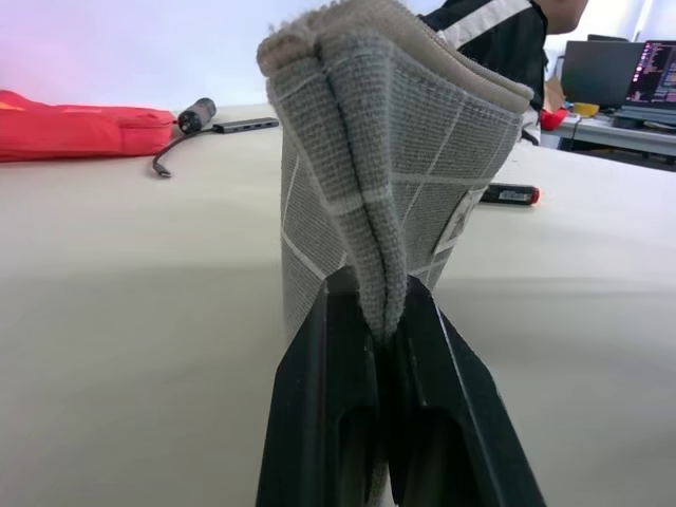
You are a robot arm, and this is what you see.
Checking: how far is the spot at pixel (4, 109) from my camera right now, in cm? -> 38.4 cm
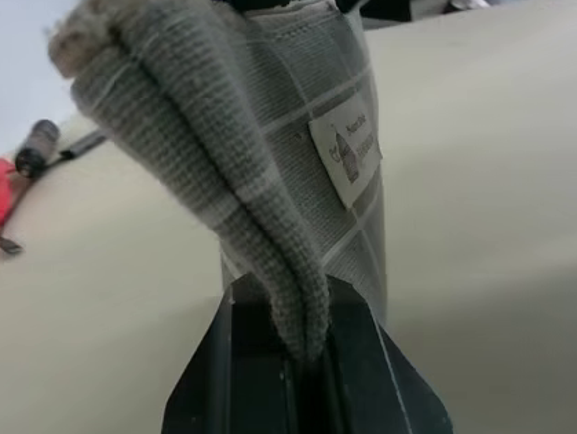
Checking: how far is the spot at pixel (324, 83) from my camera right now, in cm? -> 12.0 cm
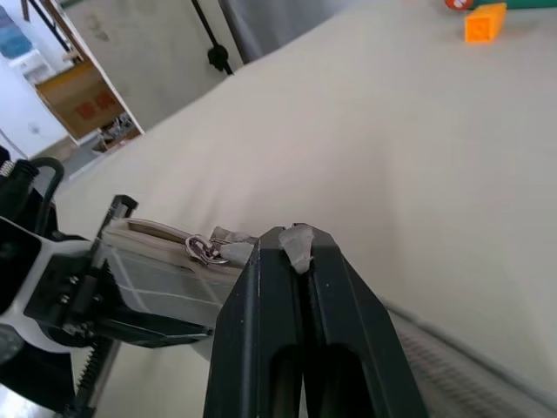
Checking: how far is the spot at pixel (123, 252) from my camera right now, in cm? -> 12.0 cm
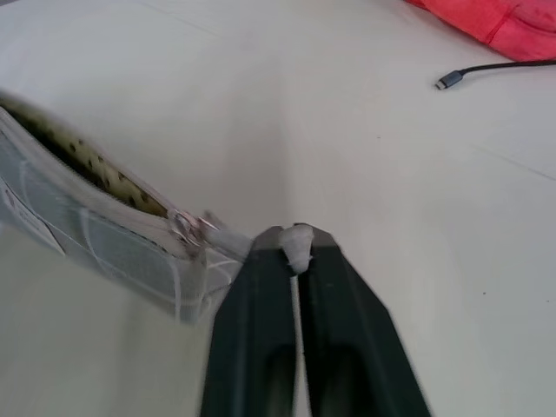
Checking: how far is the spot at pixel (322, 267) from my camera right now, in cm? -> 7.3 cm
